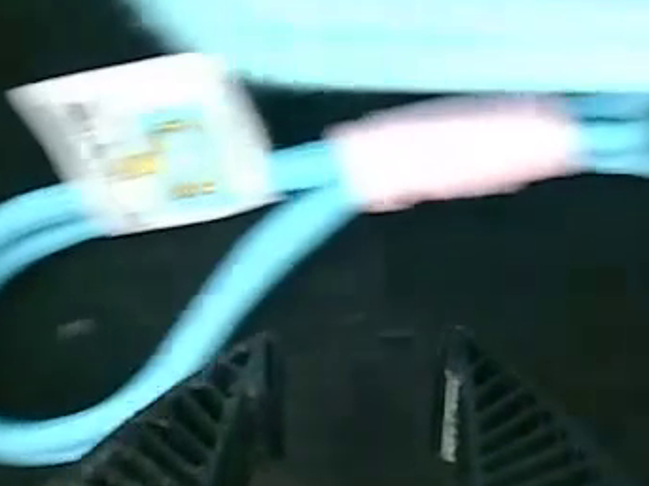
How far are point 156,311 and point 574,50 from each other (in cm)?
8.1

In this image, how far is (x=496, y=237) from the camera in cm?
14.0

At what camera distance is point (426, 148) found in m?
0.13

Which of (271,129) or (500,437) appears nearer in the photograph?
(500,437)

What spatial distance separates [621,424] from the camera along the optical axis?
148mm

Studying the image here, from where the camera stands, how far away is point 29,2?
13.5 cm

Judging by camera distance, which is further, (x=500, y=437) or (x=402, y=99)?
(x=402, y=99)

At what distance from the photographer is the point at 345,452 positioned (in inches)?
6.12

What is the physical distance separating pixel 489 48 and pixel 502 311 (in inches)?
1.86

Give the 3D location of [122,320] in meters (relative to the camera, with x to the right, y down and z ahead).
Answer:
(-0.035, 0.014, 0.151)

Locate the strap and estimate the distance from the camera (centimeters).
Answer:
(35, 362), 15.5 centimeters

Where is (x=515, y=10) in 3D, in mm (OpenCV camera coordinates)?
(27, -33, 120)

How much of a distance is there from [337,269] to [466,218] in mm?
23

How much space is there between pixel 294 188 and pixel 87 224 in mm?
35

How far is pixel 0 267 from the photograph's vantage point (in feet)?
0.48

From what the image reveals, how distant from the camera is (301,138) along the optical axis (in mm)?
137

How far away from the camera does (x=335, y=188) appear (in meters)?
0.14
